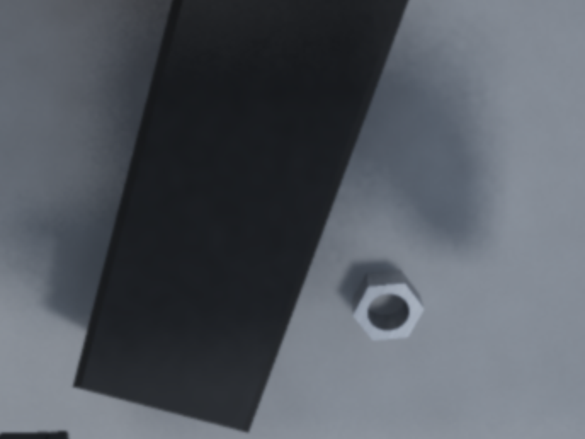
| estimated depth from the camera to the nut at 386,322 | 14.4 centimeters |
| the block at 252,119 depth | 11.5 centimeters |
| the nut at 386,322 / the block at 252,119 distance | 4.6 centimeters |
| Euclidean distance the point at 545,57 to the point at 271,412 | 7.3 centimeters |
